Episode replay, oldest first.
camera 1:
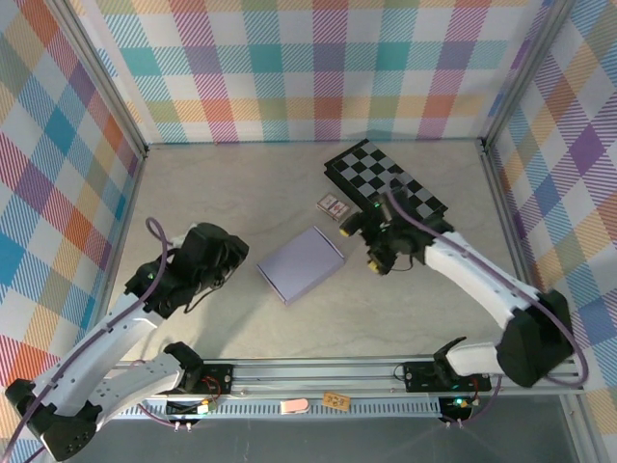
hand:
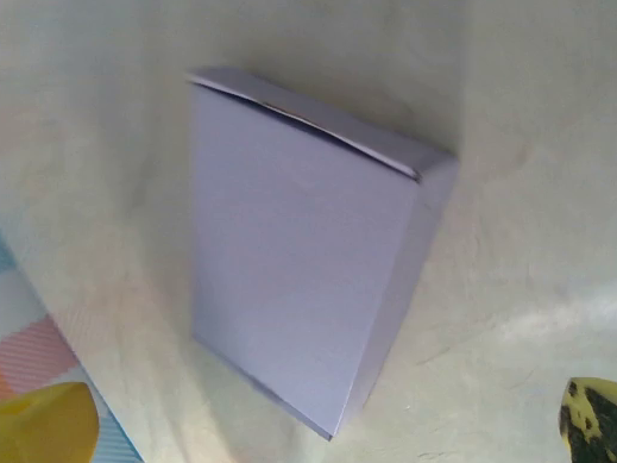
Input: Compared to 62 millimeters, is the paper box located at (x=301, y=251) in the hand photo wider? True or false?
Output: True
